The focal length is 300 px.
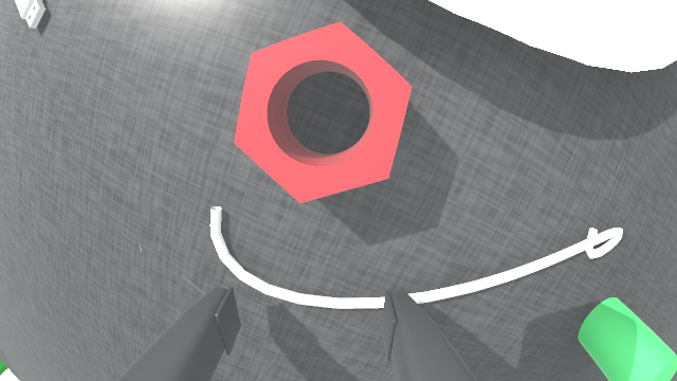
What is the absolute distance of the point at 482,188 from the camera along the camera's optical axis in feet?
0.295

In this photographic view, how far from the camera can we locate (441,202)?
0.092 m

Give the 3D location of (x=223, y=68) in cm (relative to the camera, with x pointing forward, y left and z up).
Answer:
(8.5, 3.6, 3.8)

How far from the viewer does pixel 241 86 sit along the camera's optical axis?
0.086 meters

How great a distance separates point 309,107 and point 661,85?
0.502 feet

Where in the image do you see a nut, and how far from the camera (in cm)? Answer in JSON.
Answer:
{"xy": [274, 130], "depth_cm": 7.3}

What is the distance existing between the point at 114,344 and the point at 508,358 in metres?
0.210

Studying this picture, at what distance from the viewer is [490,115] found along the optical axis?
8.4 centimetres

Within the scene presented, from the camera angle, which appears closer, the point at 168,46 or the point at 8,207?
the point at 168,46

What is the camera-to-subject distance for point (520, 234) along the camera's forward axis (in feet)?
0.305

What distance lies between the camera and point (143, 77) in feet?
0.285

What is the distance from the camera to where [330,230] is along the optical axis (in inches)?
3.81

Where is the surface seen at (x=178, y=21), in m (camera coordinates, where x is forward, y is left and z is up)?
(0.081, 0.054, 0.057)

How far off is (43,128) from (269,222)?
127 mm

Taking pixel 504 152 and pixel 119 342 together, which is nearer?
pixel 504 152

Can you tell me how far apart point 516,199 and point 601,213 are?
1.80 inches

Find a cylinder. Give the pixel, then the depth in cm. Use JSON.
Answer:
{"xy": [625, 344], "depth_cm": 7.3}

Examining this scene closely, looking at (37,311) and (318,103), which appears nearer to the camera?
(318,103)

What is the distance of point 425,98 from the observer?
8.4 centimetres
